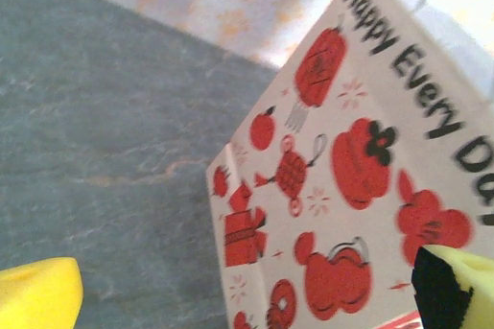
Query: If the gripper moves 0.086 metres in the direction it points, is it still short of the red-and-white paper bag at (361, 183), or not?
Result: yes
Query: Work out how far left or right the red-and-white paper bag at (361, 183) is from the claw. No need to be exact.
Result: Estimate: 7 centimetres right.
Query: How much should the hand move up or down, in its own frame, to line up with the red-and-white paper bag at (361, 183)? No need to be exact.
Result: You'd move 6 centimetres down.
